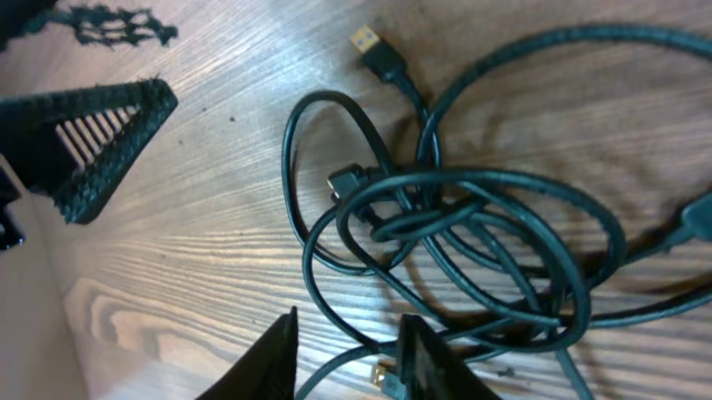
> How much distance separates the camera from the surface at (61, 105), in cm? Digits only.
16.7
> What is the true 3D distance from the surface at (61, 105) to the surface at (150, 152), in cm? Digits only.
18.6
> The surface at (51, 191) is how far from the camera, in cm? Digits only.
16.5
